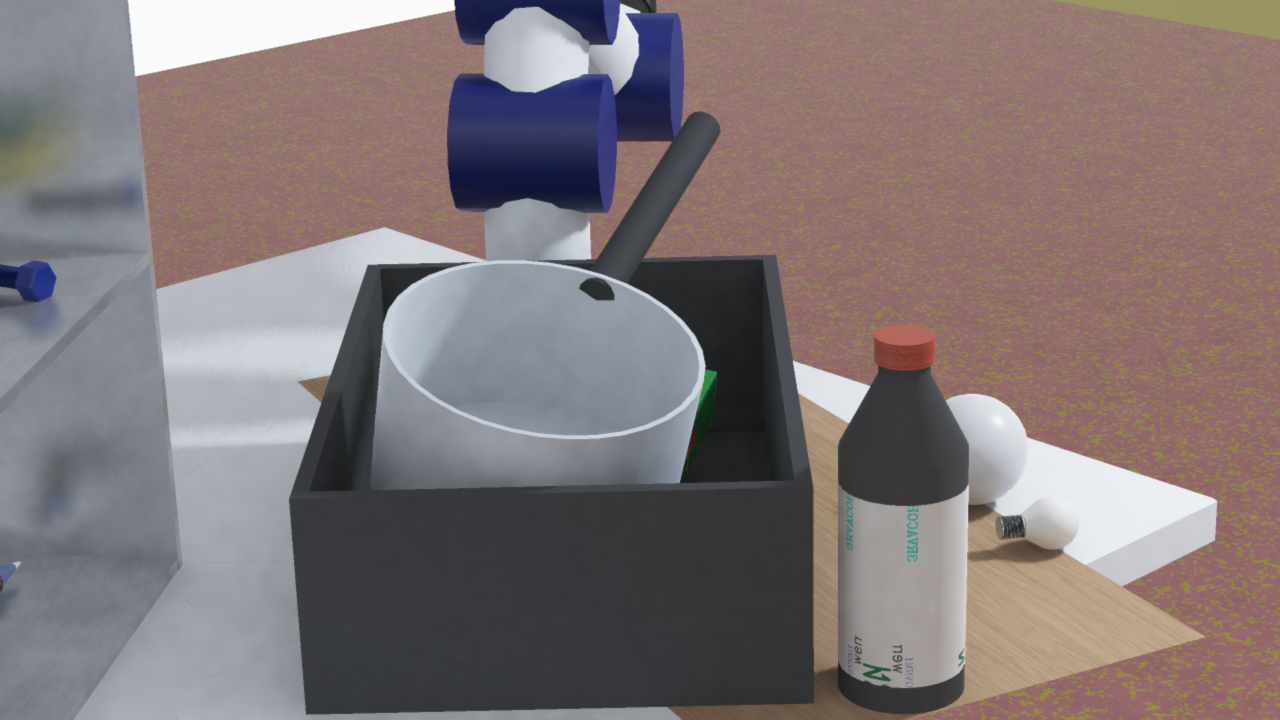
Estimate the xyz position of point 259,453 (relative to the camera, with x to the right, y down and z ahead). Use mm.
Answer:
(-246, 60, 1637)

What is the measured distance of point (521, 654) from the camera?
128.5 centimetres

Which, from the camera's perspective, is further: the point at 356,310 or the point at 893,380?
the point at 356,310

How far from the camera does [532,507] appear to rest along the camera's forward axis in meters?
1.26

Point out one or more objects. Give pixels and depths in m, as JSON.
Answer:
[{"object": "pot", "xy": [544, 364], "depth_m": 1.428}, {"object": "bulb", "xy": [1042, 523], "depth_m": 1.449}]

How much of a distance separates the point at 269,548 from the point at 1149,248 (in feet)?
11.80

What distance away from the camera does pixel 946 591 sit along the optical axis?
126.4 centimetres

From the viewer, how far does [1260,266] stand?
15.580ft

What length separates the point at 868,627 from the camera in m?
1.27

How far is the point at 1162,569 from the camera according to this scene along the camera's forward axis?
11.490ft

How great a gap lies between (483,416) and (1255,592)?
87.45 inches

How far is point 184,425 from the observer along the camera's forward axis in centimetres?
168.8

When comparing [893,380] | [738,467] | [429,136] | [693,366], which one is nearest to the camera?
[893,380]

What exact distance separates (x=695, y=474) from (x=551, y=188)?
0.685 ft

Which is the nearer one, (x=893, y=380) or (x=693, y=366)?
(x=893, y=380)

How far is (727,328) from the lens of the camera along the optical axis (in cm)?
161.8

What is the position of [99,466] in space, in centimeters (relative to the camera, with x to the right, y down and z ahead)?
(-31.0, 6.1, 145.3)

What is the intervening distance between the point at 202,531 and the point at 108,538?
0.228ft
